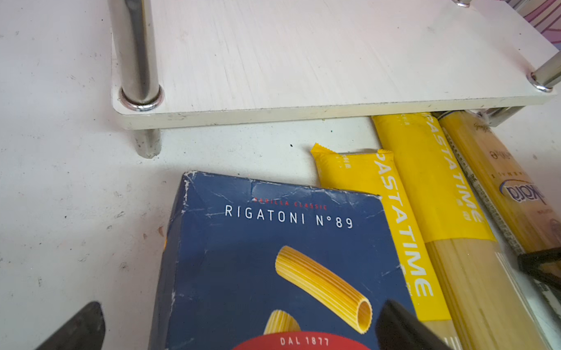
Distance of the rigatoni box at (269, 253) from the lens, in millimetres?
165 millimetres
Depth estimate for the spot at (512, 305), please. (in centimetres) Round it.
26 centimetres
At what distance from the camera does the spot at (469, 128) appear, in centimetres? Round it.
35 centimetres
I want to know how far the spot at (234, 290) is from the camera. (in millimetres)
146 millimetres
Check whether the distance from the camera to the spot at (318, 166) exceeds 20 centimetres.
yep
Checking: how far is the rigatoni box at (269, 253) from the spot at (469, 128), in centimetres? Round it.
30 centimetres
